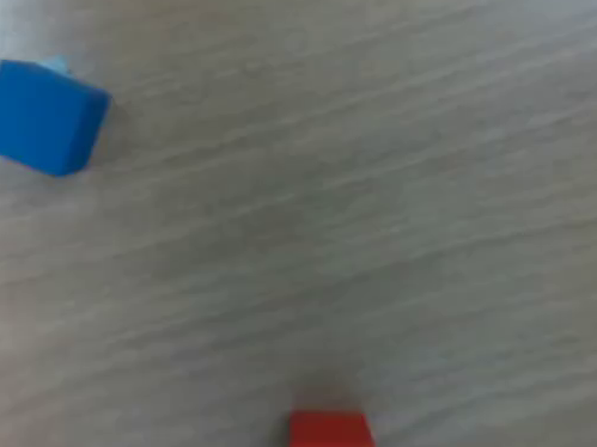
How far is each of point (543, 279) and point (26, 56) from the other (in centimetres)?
17.9

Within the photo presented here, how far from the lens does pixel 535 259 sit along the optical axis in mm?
242

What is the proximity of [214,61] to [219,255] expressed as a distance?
0.202 feet

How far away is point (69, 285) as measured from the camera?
236mm

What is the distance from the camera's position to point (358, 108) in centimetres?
23.4

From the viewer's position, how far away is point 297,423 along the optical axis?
235 mm

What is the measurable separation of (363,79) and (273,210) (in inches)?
2.00

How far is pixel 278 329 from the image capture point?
0.241 meters

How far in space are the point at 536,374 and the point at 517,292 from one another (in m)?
0.030

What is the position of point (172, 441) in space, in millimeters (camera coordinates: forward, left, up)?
(244, 42, -73)

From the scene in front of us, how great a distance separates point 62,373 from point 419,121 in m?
0.142

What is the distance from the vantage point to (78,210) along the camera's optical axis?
0.767ft

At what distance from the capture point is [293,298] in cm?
24.0

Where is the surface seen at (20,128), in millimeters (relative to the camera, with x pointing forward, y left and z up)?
(204, 77, 26)

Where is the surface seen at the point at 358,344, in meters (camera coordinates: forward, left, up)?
(0.243, -0.020, -0.041)

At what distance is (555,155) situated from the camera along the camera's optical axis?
0.238 meters

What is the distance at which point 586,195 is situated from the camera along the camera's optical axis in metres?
0.240

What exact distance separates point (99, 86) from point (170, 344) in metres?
0.085
